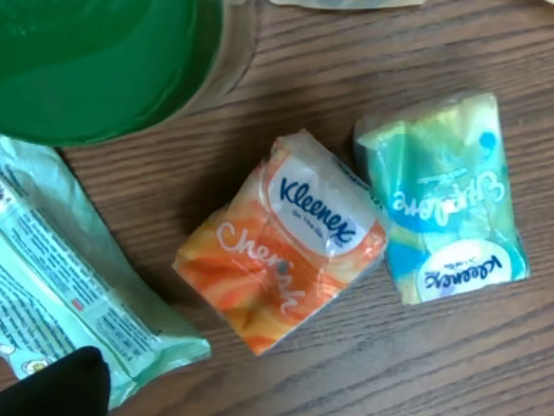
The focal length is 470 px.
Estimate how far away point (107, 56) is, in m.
0.10
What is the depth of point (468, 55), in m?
0.18
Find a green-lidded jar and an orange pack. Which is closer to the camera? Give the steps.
Green-lidded jar: at (72, 42), depth ≈ 9.8 cm
Orange pack: at (279, 251), depth ≈ 16.2 cm
Comparison: 9.8 < 16.2
Answer: green-lidded jar
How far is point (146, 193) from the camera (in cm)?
19.4
